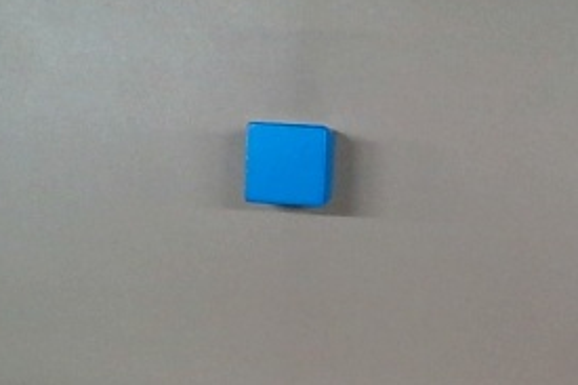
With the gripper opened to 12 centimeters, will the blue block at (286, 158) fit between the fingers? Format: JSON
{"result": true}
